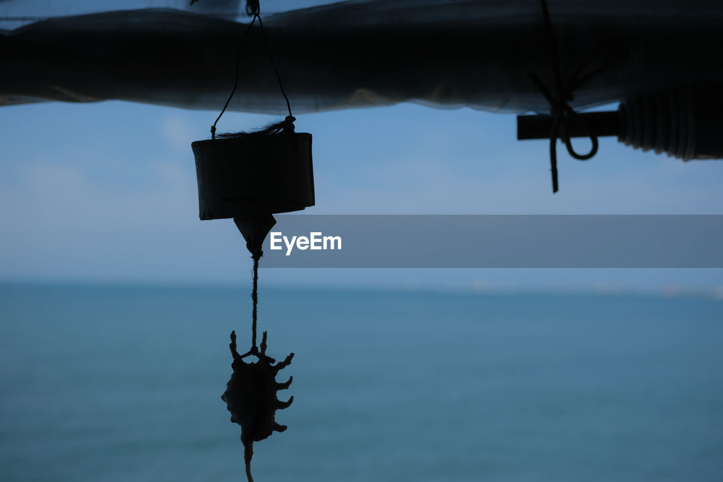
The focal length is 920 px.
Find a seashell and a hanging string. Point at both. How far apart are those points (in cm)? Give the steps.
Seashell: pixel (255, 396), depth ≈ 81.6 cm
Hanging string: pixel (253, 312), depth ≈ 84.8 cm
Gap across the image ≈ 7.3 cm
Depth gap = 84.8 − 81.6 = 3.2 cm
Straight-line distance = √(gap across the image² + depth gap²) = √(7.3² + 3.2²) = 8.0 cm
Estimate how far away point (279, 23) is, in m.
0.862
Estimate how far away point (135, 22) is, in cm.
86.5
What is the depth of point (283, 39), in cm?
86.0
